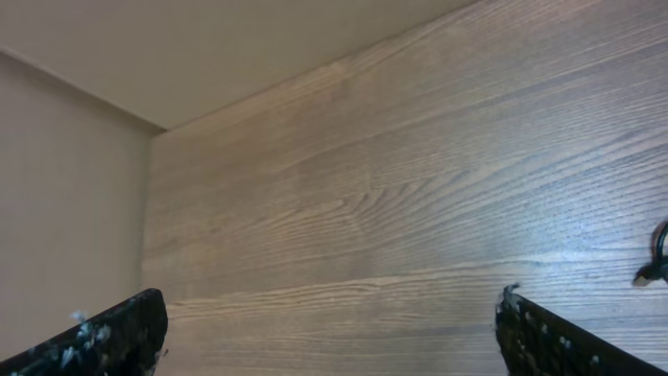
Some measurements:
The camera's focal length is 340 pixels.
How far off is the surface at (352, 118) from whoever took this picture? Reply in plain English.
=> Roughly 0.556 meters.
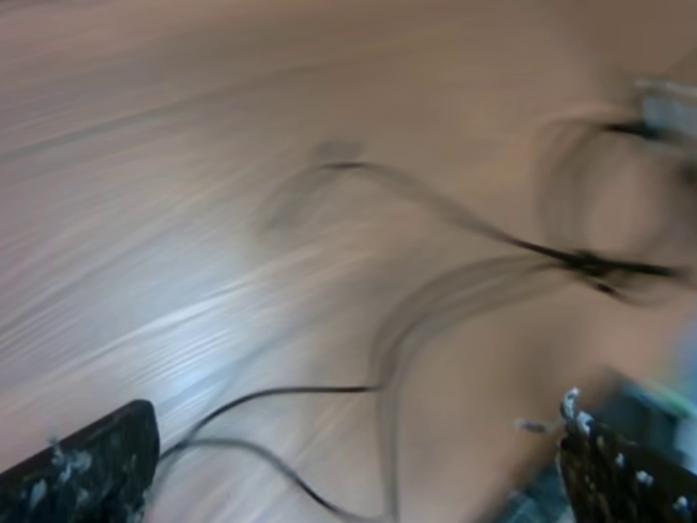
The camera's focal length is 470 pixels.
How far off is the surface at (154, 236) from whoever took this picture? Reply in plain English.
=> Roughly 0.491 meters.
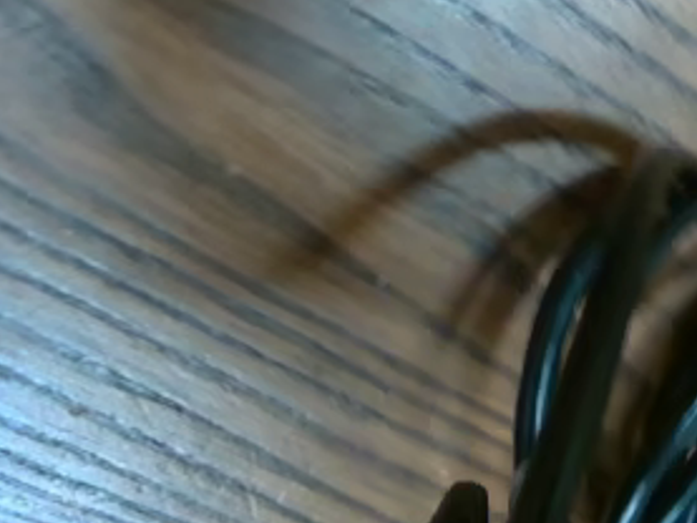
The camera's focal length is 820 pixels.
How far off is the surface at (285, 282) from whoever took this picture? Reply in plain English.
=> Roughly 0.113 meters.
